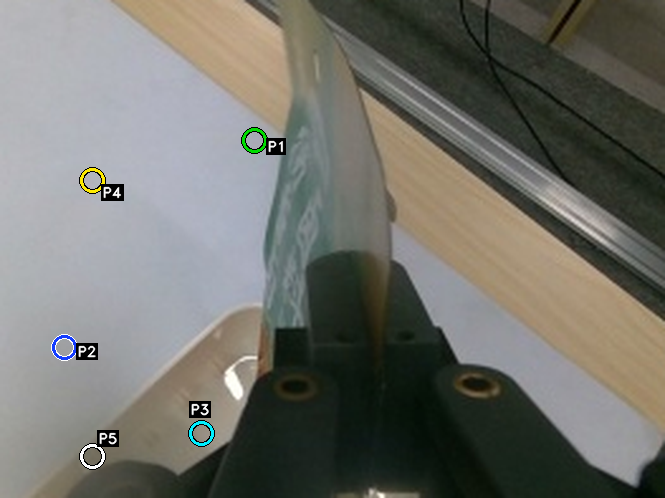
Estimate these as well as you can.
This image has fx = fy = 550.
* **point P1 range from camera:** 39 cm
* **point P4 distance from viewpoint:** 36 cm
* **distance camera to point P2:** 31 cm
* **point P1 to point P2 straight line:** 19 cm
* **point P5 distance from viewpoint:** 25 cm
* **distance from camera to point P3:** 29 cm
